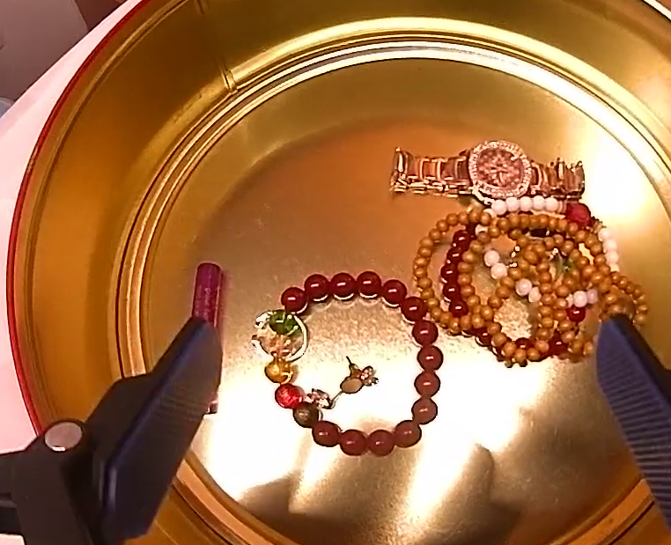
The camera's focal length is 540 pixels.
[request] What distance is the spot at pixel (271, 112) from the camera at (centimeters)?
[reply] Maybe 24.9 cm.
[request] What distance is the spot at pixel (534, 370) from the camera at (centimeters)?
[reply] Maybe 20.1 cm.
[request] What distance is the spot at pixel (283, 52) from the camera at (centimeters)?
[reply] Maybe 24.8 cm.
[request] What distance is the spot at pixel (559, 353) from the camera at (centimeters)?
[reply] Maybe 20.2 cm.
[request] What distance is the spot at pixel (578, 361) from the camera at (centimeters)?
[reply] Maybe 20.0 cm.
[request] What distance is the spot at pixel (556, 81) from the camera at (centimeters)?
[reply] Maybe 23.7 cm.
